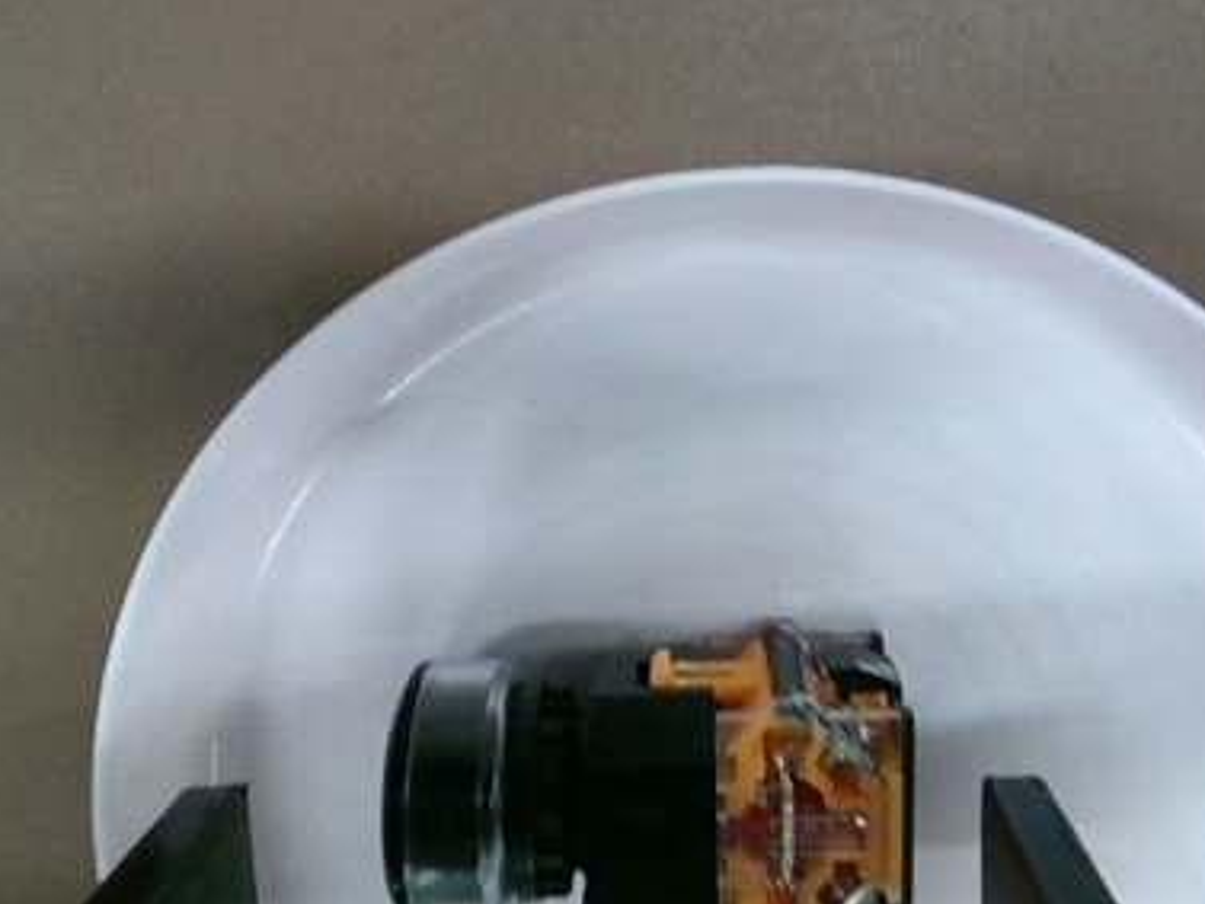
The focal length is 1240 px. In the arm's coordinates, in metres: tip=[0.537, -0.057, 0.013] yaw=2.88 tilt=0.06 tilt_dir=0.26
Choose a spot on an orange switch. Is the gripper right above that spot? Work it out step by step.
Orange switch: at (644, 822)
Spot straight below the gripper: (615, 803)
Error right in the picture: about 0.004 m
Error up in the picture: about 0.001 m
Picture right, in the arm's axes = (cos(yaw), sin(yaw)) = (cos(2.88), sin(2.88)) = (-0.966, 0.259)
Picture up, in the arm's axes = (-sin(yaw), cos(yaw)) = (-0.259, -0.966)
Move = error right * picture right + error up * picture up = 0.004 * (-0.966, 0.259) + 0.001 * (-0.259, -0.966) = (-0.004, 0.000) m
Goal = tip + move = (0.537, -0.057) + (-0.004, 0.000) = (0.533, -0.057) m
Length of the move = sqrt((-0.004)^2 + 0.000^2) = 0.004 m
Lined up (within 0.02 m)? 0.004 < 0.02, so yes
